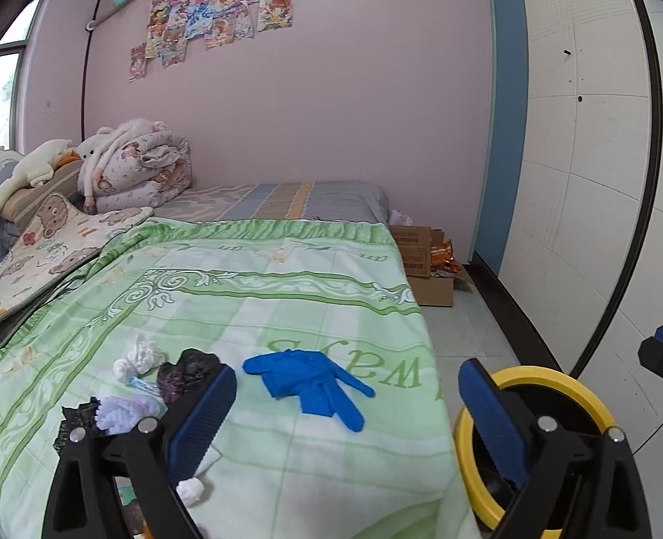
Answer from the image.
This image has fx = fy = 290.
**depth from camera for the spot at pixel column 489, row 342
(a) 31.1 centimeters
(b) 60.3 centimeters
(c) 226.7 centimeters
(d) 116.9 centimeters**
(d)

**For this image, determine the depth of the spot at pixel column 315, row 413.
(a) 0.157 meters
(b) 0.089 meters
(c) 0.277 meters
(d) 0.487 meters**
(c)

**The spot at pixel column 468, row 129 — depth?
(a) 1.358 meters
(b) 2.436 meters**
(a)

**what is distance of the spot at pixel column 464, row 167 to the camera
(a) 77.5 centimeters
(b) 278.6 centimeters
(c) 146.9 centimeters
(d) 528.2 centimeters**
(c)

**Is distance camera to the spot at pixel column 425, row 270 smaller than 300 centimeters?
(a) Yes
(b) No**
(a)

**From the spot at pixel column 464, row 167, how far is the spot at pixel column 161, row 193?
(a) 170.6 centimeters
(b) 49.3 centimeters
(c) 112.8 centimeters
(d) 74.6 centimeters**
(a)

